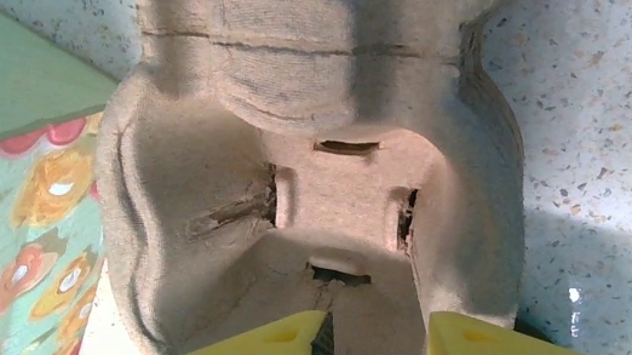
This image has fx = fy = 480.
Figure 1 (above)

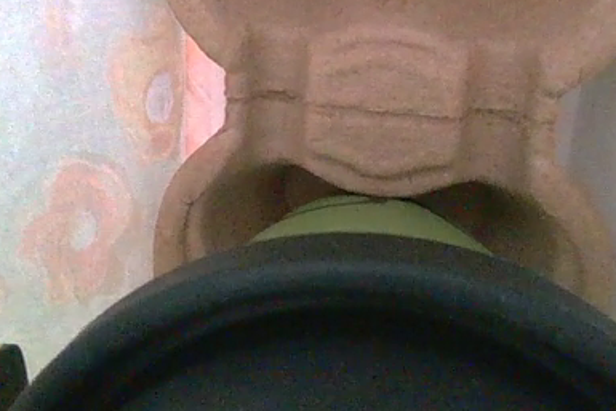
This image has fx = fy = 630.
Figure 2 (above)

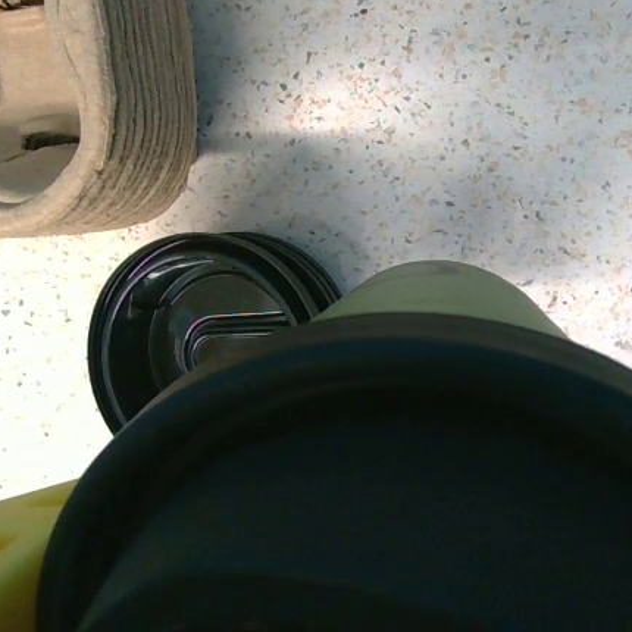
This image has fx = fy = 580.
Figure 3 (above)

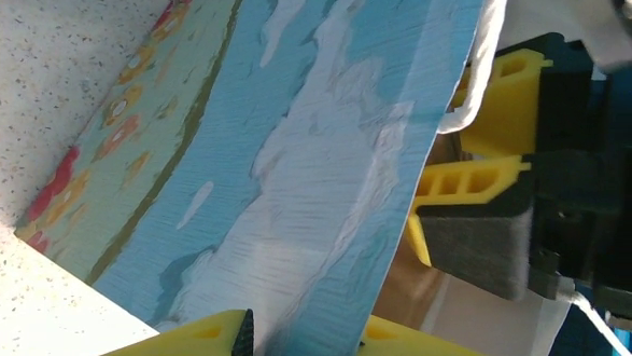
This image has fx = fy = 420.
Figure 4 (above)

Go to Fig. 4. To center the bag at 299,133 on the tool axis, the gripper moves 1 millimetre to the right and 29 millimetres up.
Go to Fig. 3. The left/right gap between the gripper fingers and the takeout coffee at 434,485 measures 2 millimetres to the right.
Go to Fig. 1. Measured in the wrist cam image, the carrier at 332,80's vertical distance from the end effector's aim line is 44 millimetres up.
